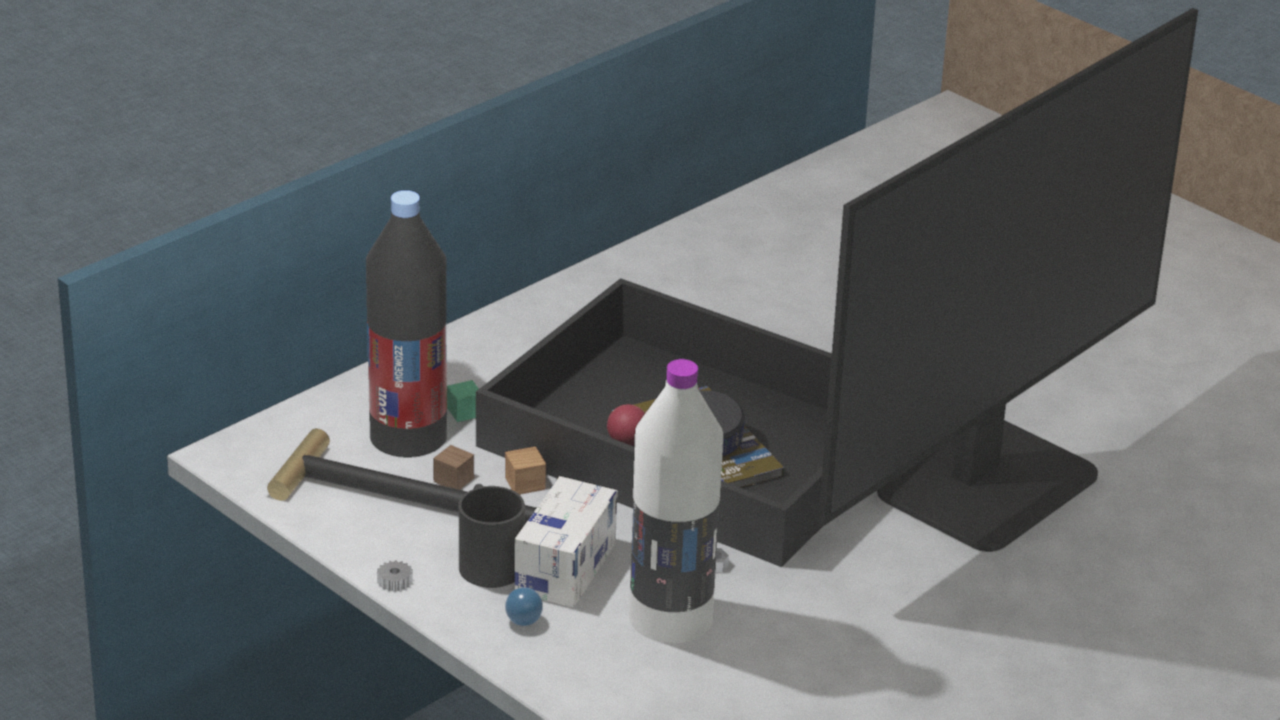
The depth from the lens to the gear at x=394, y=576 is ten feet.
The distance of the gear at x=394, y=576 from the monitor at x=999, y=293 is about two feet.
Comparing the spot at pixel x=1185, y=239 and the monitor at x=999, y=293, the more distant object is the spot at pixel x=1185, y=239.
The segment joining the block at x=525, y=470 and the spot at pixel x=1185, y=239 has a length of three feet.
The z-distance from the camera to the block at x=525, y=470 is eleven feet.
